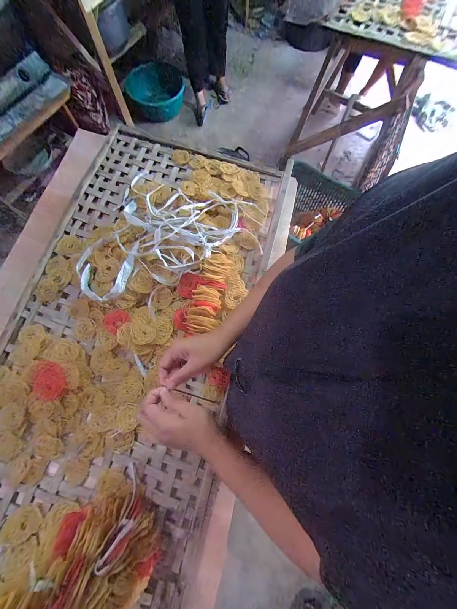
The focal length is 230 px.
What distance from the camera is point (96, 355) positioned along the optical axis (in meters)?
0.57

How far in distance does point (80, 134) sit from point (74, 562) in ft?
3.46

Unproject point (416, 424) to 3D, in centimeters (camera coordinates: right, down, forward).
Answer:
(22.9, 14.7, 28.4)

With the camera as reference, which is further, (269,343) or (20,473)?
(20,473)

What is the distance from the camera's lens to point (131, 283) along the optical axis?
59.0 cm

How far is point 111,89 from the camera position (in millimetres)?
1299

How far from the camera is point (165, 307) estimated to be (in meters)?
0.60

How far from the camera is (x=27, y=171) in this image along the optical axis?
1367mm

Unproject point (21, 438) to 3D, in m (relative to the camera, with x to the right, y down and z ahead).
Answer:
(-0.461, 0.300, 0.521)

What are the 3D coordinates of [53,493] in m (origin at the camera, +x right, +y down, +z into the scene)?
(-0.378, 0.407, 0.503)

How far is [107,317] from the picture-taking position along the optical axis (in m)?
0.58

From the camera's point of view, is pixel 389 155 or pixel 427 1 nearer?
pixel 427 1

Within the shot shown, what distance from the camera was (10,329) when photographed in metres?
0.58

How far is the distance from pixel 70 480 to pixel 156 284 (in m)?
0.47

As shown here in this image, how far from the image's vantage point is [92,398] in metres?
0.55

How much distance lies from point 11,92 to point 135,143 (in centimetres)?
86.2

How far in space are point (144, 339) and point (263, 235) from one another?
433 mm

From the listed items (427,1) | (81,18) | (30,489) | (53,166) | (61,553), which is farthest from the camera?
(53,166)

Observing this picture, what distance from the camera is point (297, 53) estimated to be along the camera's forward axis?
1574mm

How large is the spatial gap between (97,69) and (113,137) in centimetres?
88.2

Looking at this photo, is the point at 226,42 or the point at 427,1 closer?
the point at 427,1

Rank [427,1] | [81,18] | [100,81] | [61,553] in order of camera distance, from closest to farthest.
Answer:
[61,553] → [427,1] → [81,18] → [100,81]

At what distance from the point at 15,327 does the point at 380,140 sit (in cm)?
156.0
